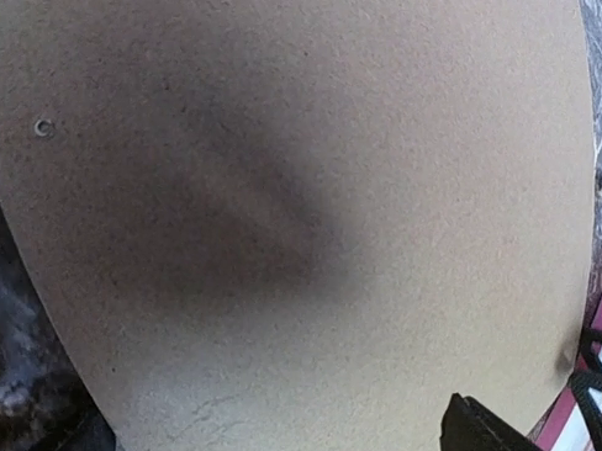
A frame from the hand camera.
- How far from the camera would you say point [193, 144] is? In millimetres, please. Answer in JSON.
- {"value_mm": 93}
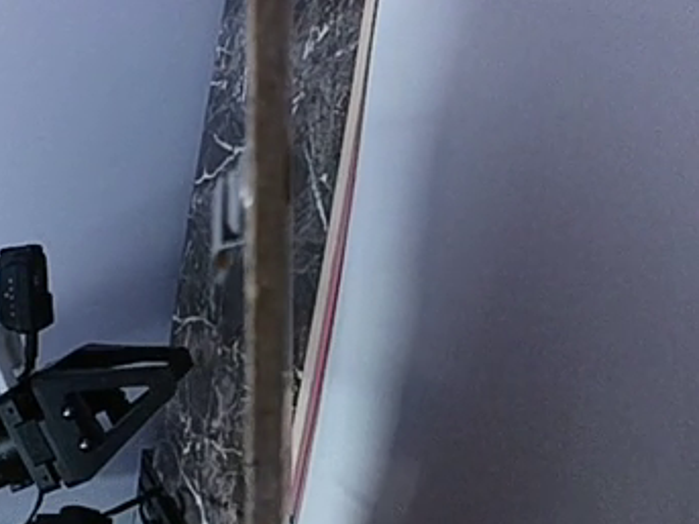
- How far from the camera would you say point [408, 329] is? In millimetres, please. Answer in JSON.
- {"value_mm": 376}
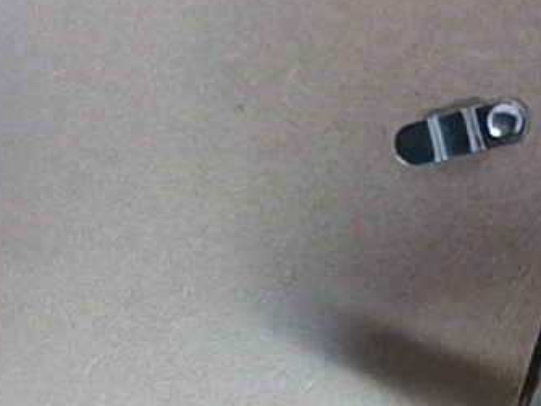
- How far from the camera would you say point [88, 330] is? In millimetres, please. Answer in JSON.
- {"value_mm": 193}
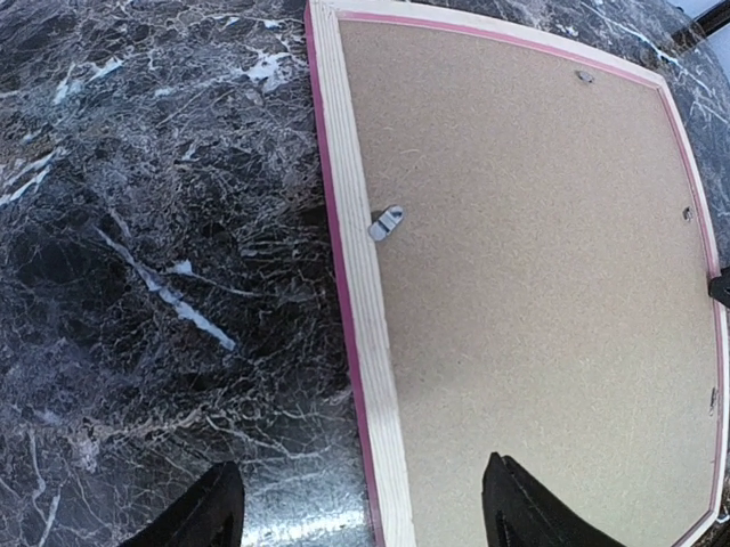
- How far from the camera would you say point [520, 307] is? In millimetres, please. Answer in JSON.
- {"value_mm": 186}
